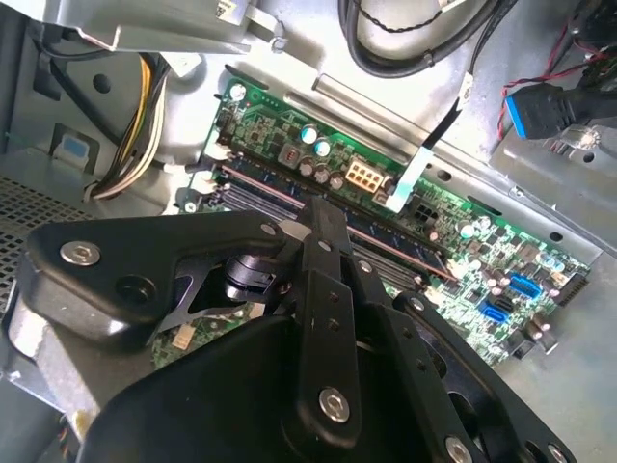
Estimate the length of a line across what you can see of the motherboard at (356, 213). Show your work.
Physical size ≈ 24.4 cm
Endpoints: (209, 134), (547, 316)
Size in the image = √((547 - 209)² + (316 - 134)²) = 384 px
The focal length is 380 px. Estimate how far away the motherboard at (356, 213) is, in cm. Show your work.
Depth = focal length · physical size / size in the image = 380 · 24.4 / 384 = 24.1 cm
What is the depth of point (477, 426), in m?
0.088
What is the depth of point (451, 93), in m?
0.209
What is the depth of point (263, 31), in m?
0.194
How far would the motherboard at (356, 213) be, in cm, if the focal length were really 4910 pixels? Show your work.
Depth = focal length · physical size / size in the image = 4910 · 24.4 / 384 = 312.0 cm
